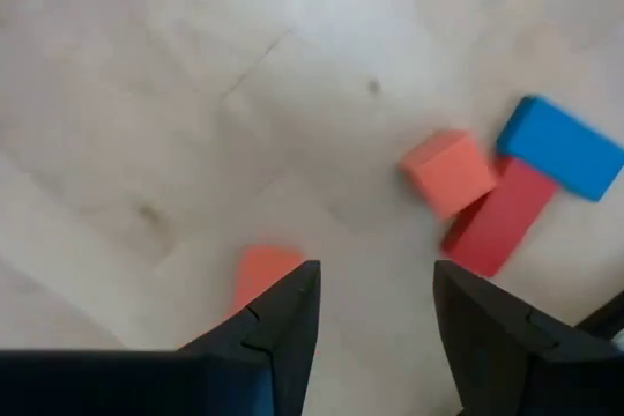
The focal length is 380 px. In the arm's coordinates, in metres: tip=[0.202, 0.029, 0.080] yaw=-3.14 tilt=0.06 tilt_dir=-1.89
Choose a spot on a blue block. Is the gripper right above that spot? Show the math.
Blue block: pixel (565, 147)
Where the gripper would land: (358, 194)
Error right in the picture: about 0.099 m
Error up in the picture: about 0.027 m
Picture right, in the arm's axes = (cos(yaw), sin(yaw)) = (cos(-3.14), sin(-3.14)) = (-1.000, -0.002)
Picture up, in the arm's axes = (-sin(yaw), cos(yaw)) = (0.002, -1.000)
Move = error right * picture right + error up * picture up = 0.099 * (-1.000, -0.002) + 0.027 * (0.002, -1.000) = (-0.099, -0.027) m
New position = tip + move = (0.202, 0.029) + (-0.099, -0.027) = (0.103, 0.002) m
Length of the move = sqrt((-0.099)^2 + (-0.027)^2) = 0.103 m
Lined up (within 0.02 m)? 0.103 >= 0.02, so no
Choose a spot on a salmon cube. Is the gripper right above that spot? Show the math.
Salmon cube: pixel (450, 172)
Where the gripper would land: (358, 194)
Error right in the picture: about 0.038 m
Error up in the picture: about 0.018 m
Picture right, in the arm's axes = (cos(yaw), sin(yaw)) = (cos(-3.14), sin(-3.14)) = (-1.000, -0.002)
Picture up, in the arm's axes = (-sin(yaw), cos(yaw)) = (0.002, -1.000)
Move = error right * picture right + error up * picture up = 0.038 * (-1.000, -0.002) + 0.018 * (0.002, -1.000) = (-0.038, -0.018) m
New position = tip + move = (0.202, 0.029) + (-0.038, -0.018) = (0.164, 0.011) m
Length of the move = sqrt((-0.038)^2 + (-0.018)^2) = 0.042 m
Lined up (within 0.02 m)? 0.042 >= 0.02, so no
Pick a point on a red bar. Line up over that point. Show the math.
Red bar: pixel (500, 217)
Where the gripper would land: (358, 194)
Error right in the picture: about 0.071 m
Error up in the picture: about -0.009 m
Picture right, in the arm's axes = (cos(yaw), sin(yaw)) = (cos(-3.14), sin(-3.14)) = (-1.000, -0.002)
Picture up, in the arm's axes = (-sin(yaw), cos(yaw)) = (0.002, -1.000)
Move = error right * picture right + error up * picture up = 0.071 * (-1.000, -0.002) + (-0.009) * (0.002, -1.000) = (-0.071, 0.009) m
New position = tip + move = (0.202, 0.029) + (-0.071, 0.009) = (0.131, 0.038) m
Length of the move = sqrt((-0.071)^2 + 0.009^2) = 0.072 m
Lined up before moving (within 0.02 m)? 0.072 >= 0.02, so no
